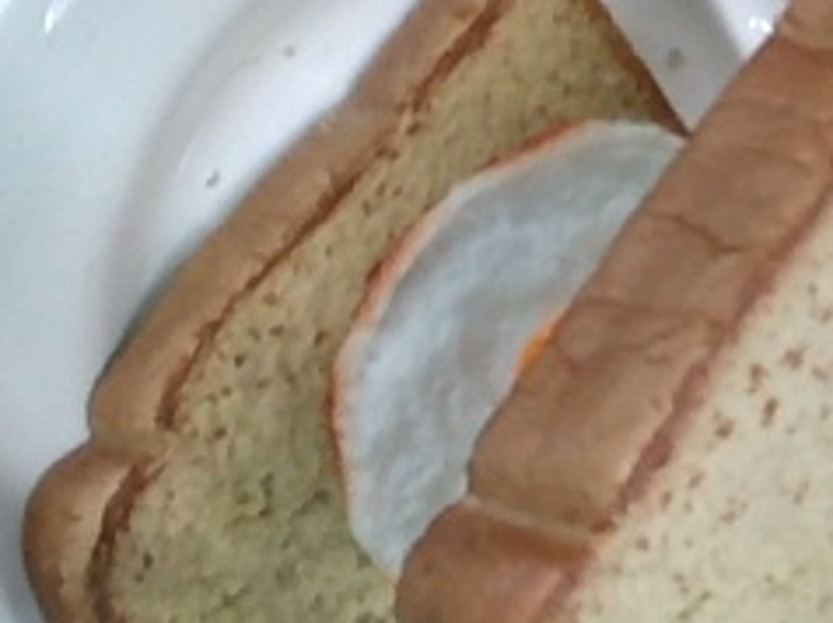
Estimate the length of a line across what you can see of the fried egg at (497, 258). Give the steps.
True size ≈ 7.5 cm
Opposite edges: (347, 499), (581, 125)
Size in pixels = sqrt((581 - 347)^2 + (499 - 125)^2) = 441 px
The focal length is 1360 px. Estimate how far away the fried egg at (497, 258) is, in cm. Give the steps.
Depth = focal length * true size / size in pixels = 1360 * 7.5 / 441 = 23.1 cm
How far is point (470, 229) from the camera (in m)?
0.225
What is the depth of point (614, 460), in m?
0.156
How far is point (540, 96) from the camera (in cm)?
23.1
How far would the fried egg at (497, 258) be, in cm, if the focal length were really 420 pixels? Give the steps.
Depth = focal length * true size / size in pixels = 420 * 7.5 / 441 = 7.1 cm
